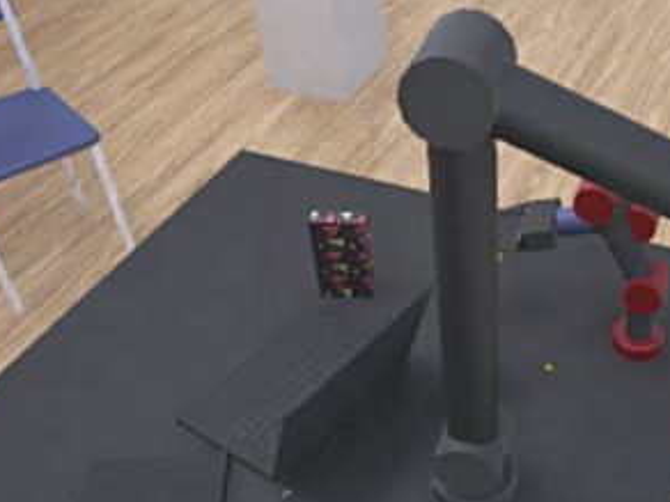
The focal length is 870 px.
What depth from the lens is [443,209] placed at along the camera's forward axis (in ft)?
3.032

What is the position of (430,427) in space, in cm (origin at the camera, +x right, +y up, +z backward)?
(14.9, -28.0, -135.8)

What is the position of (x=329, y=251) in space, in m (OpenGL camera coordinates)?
(-0.008, -0.002, -1.561)

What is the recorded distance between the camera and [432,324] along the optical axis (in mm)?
1544

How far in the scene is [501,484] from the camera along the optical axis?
3.975 feet

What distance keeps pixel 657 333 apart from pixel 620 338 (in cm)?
6.5

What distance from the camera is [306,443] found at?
4.270 ft

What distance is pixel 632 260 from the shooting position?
131.1 cm

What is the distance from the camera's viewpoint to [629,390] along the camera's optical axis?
1.364 m

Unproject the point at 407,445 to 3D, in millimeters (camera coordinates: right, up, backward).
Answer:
(111, -303, -1335)

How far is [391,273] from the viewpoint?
5.465ft

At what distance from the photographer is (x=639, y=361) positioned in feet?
4.606

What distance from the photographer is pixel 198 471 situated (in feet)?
4.326
